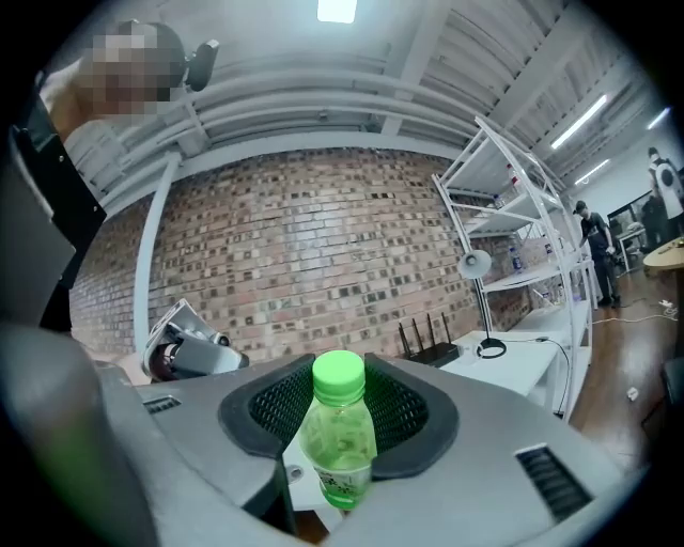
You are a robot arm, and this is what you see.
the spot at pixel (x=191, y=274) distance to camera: 81.0 cm
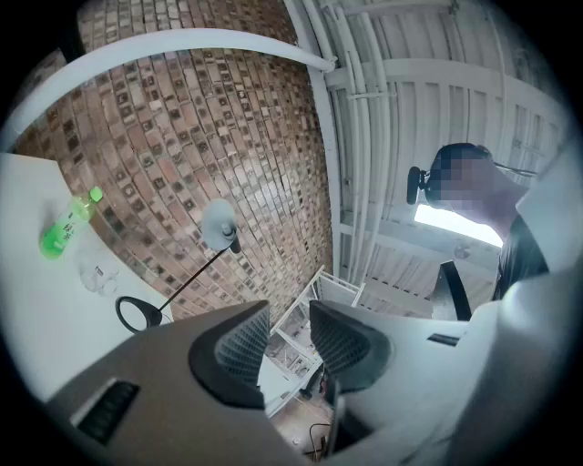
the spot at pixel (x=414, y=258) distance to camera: 188.3 cm
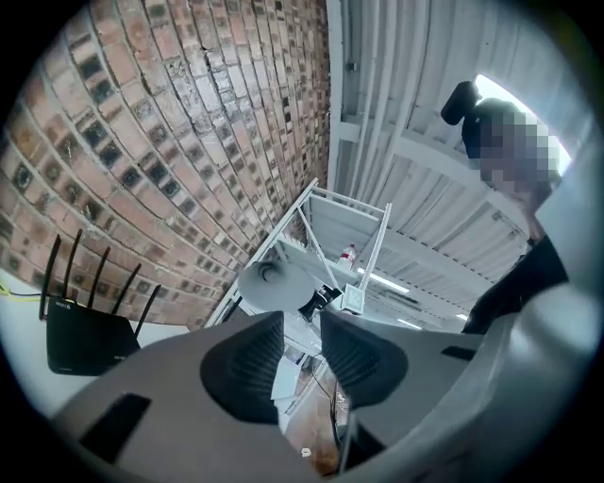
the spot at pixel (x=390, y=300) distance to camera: 416.8 cm
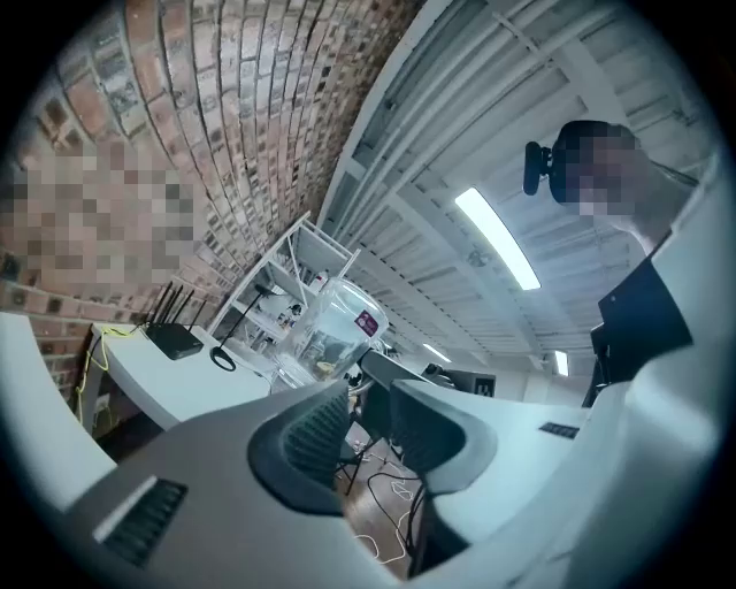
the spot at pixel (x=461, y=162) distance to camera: 135.5 cm
